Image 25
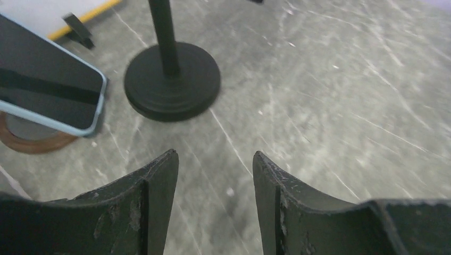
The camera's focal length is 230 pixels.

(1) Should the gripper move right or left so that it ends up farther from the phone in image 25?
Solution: Right
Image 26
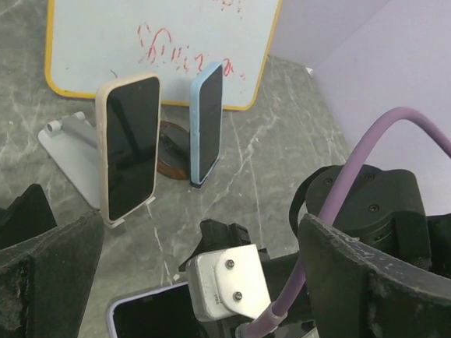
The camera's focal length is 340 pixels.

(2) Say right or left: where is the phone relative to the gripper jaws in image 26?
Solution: Left
